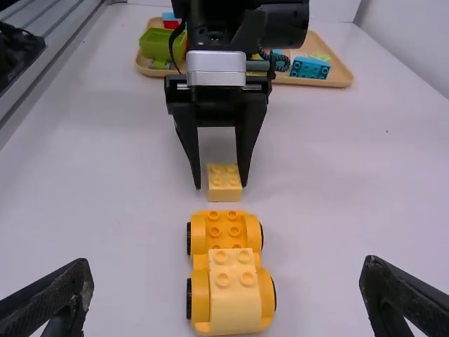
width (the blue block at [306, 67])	0.032 m
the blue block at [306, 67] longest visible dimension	0.062 m
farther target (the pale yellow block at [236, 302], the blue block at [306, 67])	The blue block
